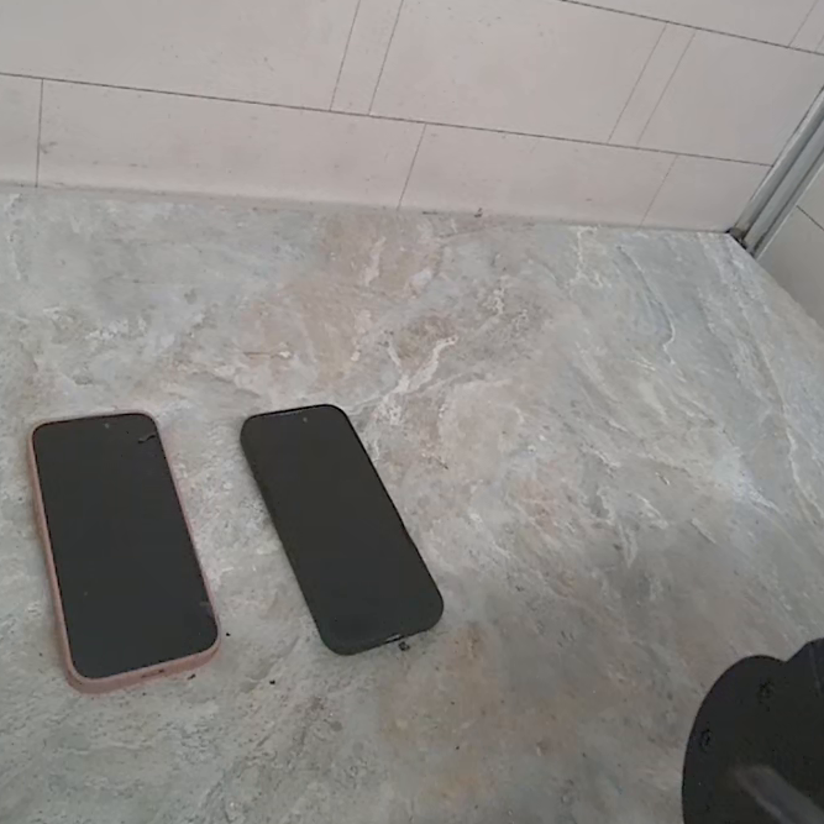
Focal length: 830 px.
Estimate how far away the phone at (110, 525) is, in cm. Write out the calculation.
Actual size: about 14.4 cm
Edges: (84, 418), (149, 678)
Size in pixels = sqrt((149 - 84)^2 + (678 - 418)^2) = 268 px
Depth = focal length * actual size / size in pixels = 830 * 14.4 / 268 = 44.6 cm
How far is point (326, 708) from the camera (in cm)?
40.2
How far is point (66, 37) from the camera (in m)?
0.604
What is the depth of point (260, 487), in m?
0.486
